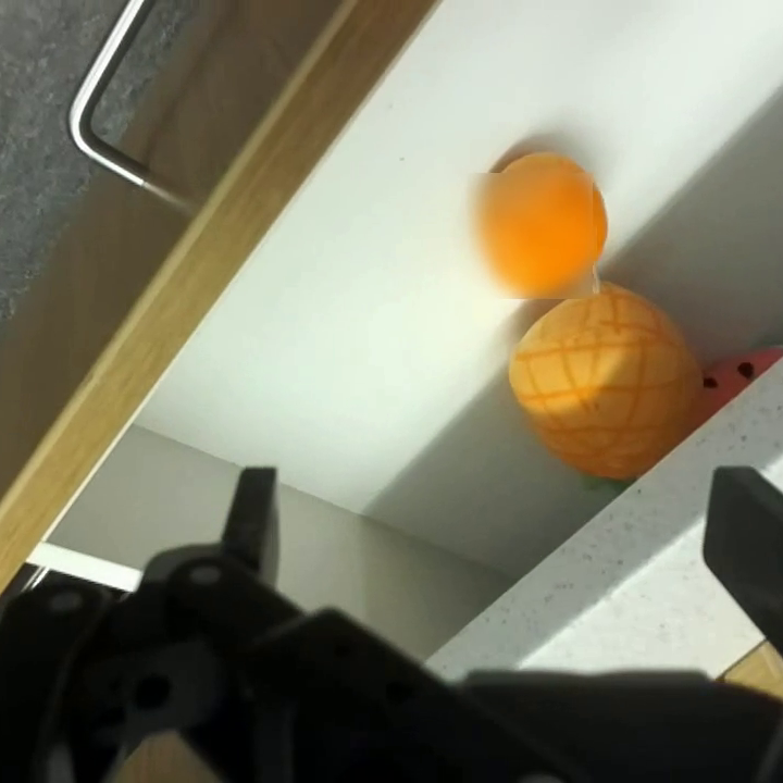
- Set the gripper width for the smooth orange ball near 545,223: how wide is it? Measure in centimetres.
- approximately 5.5 cm
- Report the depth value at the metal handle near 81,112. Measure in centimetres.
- approximately 28.5 cm
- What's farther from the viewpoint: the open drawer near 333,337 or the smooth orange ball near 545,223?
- the open drawer
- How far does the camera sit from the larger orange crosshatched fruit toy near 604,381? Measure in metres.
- approximately 0.338 m
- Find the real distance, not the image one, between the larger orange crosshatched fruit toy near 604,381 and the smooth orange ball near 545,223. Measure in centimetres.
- approximately 7.2 cm
